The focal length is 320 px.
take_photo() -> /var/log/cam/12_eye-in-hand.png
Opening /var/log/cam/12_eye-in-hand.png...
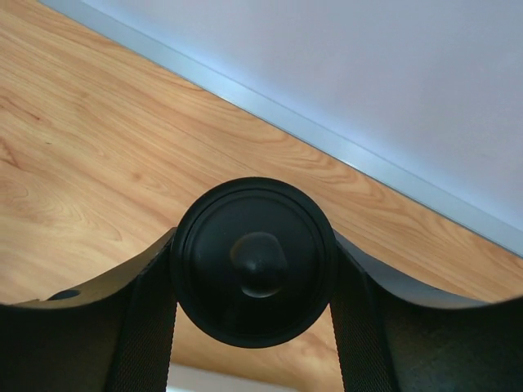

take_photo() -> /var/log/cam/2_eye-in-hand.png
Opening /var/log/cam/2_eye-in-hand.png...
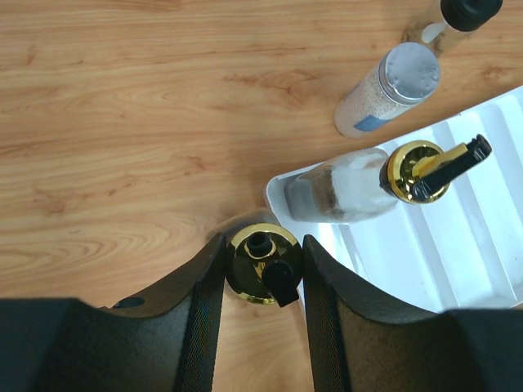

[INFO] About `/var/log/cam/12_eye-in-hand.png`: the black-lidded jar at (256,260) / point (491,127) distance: 19.0 cm.
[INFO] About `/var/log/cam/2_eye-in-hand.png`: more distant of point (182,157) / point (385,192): Point (182,157).
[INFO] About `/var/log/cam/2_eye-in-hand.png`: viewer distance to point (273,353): 41.4 cm.
